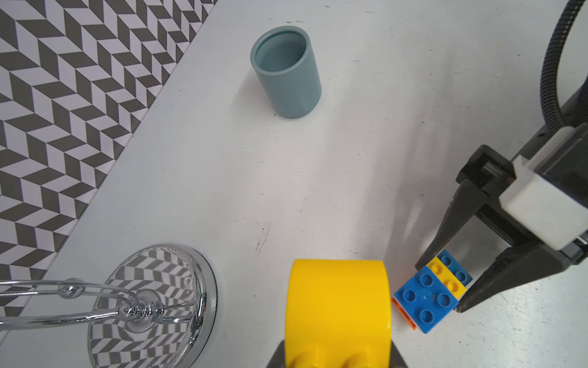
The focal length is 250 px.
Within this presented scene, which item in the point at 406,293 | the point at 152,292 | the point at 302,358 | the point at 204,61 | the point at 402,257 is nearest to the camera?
the point at 302,358

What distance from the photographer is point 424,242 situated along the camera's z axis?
23.7 centimetres

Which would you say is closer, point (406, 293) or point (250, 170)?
point (406, 293)

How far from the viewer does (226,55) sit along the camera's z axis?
451mm

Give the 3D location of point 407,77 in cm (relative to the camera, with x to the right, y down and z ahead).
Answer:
(15.1, -13.1, 32.2)

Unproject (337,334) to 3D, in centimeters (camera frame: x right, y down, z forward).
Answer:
(1.3, 4.1, 6.8)

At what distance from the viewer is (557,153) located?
0.10 meters

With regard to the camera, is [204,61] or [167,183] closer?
[167,183]

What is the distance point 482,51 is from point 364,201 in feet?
0.80

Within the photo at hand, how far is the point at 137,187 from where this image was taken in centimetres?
38.6

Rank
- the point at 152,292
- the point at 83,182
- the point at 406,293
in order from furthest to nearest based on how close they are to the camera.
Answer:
the point at 83,182, the point at 152,292, the point at 406,293

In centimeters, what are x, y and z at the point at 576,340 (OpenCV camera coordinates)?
(23.9, 12.3, 17.3)

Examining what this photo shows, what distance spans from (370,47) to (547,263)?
32.2 centimetres

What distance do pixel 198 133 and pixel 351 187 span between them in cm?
24.6

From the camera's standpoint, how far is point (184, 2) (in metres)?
0.49

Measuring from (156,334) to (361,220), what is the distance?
24.8cm

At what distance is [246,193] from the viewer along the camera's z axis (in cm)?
32.5

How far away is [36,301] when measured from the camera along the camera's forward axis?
362 millimetres

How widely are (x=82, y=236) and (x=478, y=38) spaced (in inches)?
23.56

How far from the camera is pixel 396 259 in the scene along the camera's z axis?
0.24m

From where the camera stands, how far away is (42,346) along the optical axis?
1.078ft

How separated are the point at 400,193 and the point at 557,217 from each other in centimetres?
16.5

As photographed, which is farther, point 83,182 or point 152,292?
point 83,182
